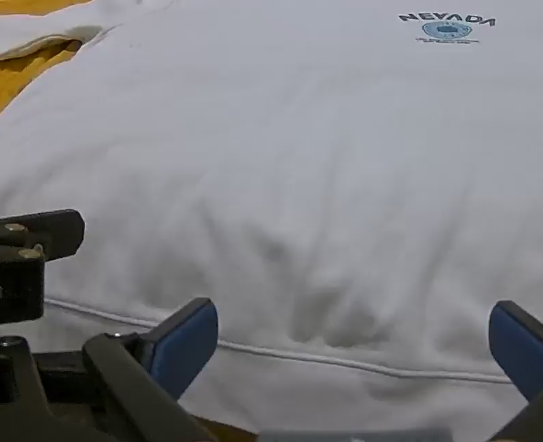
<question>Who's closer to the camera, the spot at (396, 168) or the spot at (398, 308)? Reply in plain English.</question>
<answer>The nearer one is the spot at (398, 308).</answer>
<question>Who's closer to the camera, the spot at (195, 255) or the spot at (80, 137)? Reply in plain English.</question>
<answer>The nearer one is the spot at (195, 255).</answer>
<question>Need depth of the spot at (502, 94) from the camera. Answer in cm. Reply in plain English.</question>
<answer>The camera is 34.3 cm from the spot at (502, 94).</answer>
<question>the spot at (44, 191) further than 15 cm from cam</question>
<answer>yes</answer>
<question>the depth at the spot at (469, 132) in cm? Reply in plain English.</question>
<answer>Its depth is about 31.7 cm.</answer>
